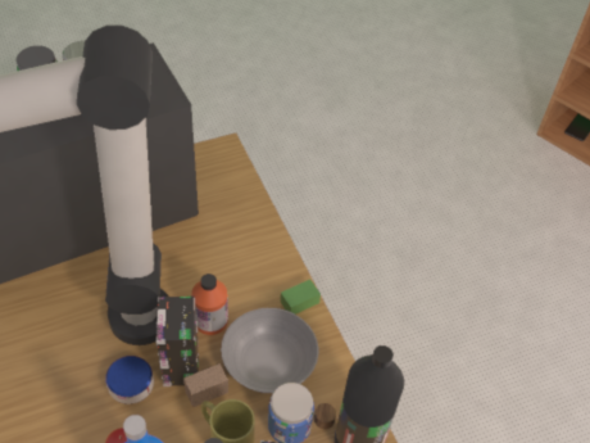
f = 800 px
Of the spot at pixel (384,170) and the can located at (130,379), which sits deeper in the scene? Answer in JSON.
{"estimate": "spot at pixel (384,170)"}

depth of the spot at pixel (376,416)
I need it in m. Answer in JSON.
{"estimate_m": 1.23}

What's the distance to the box located at (177,339) from the camera position? I need it in m. Answer in JSON.
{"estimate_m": 1.33}

How far into the scene is the spot at pixel (155,176), counting from the camera? I need it in m. Answer in JSON.
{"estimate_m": 1.57}

Does the spot at pixel (219,185) lie beyond 1m of the camera? Answer in JSON.
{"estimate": true}

Straight-line distance, the spot at pixel (85,213) to the can located at (130,379)? I need it in m. Answer in JSON.
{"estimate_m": 0.35}

Let me know the depth of the spot at pixel (184,347). I need it in m. Answer in JSON.
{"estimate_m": 1.35}

